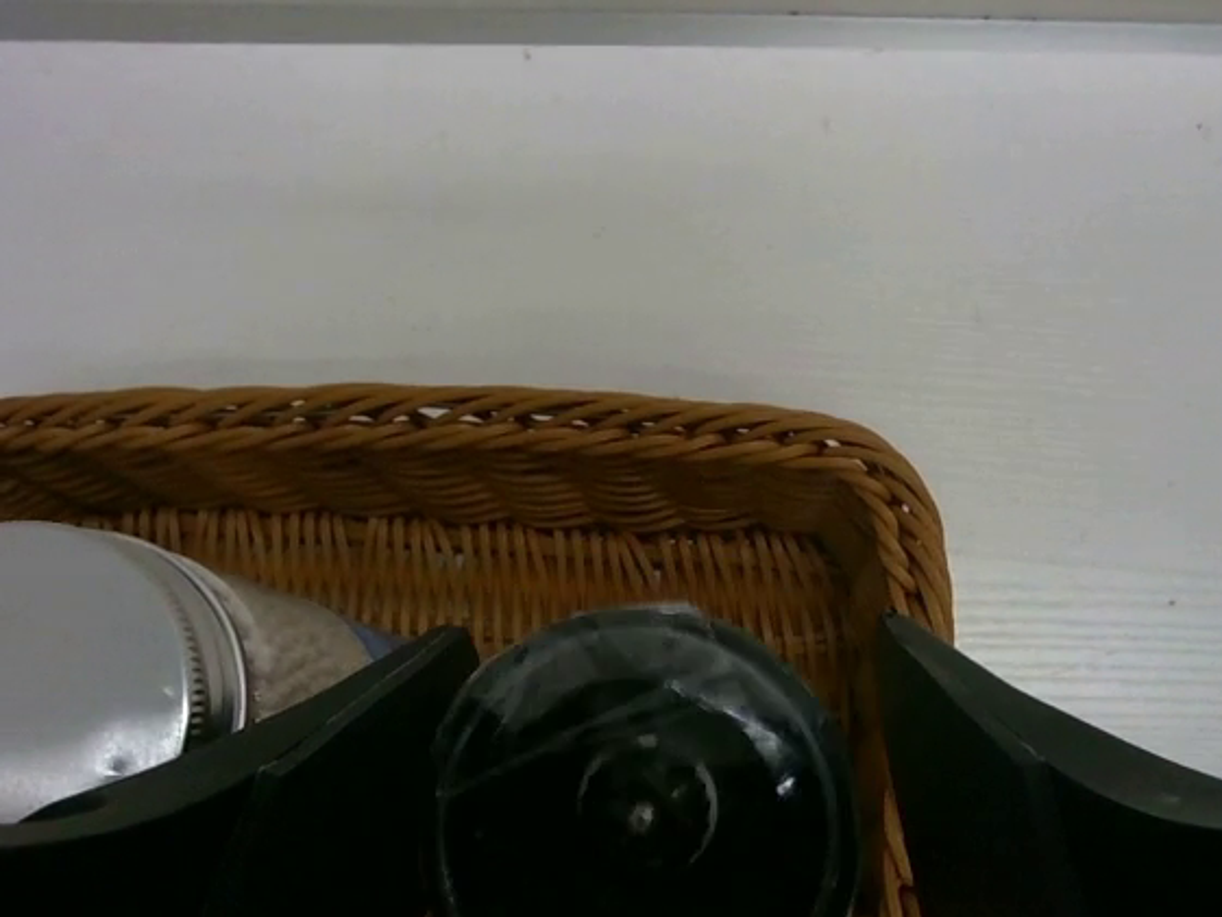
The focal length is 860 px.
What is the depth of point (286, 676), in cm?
13.2
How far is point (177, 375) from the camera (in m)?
0.297
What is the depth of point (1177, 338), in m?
0.284
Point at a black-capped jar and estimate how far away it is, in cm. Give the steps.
Location: (641, 837)
Edges: (434, 826), (857, 826)
Size in the image = 857 - 434 = 423 px
True size ≈ 5.4 cm
Distance = focal length * true size / size in the image = 860 * 5.4 / 423 = 11.0 cm
